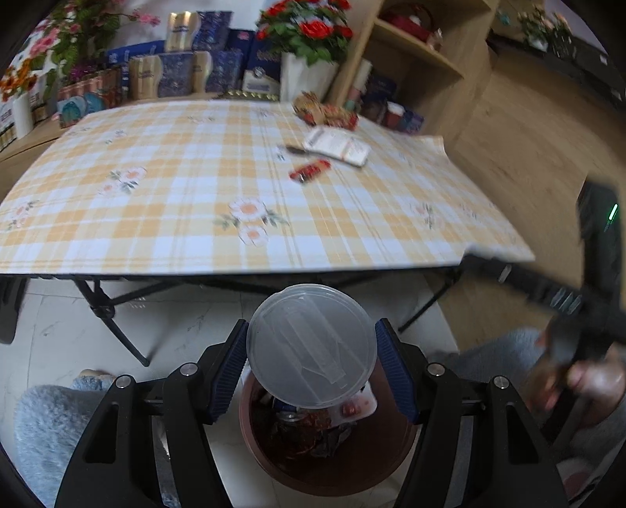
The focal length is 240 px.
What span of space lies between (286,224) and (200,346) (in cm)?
51.1

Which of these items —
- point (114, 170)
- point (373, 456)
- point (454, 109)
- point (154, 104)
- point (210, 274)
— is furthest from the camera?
point (454, 109)

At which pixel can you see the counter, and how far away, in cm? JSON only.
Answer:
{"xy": [195, 187], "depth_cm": 24.4}

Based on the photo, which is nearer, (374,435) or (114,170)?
(114,170)

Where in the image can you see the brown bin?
(352, 469)

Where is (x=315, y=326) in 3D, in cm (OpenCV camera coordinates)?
(0.2, 3.5, 12.4)

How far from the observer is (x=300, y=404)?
10.3 cm

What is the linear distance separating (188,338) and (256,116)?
1.937 feet

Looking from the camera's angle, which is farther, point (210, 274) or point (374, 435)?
point (374, 435)

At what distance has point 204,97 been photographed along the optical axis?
0.599 metres

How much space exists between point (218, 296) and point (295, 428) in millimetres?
461

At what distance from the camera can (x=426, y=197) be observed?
40.3cm

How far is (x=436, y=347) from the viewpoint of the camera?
77.1 centimetres

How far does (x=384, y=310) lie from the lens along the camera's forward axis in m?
0.831

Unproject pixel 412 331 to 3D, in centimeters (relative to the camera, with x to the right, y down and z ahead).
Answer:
(37.1, 26.0, 79.7)

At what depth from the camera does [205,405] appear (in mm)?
62

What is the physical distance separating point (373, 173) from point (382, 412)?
1.379ft

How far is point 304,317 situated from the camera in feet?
0.417

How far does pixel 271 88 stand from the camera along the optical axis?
2.403 ft

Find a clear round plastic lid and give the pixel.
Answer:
(312, 345)
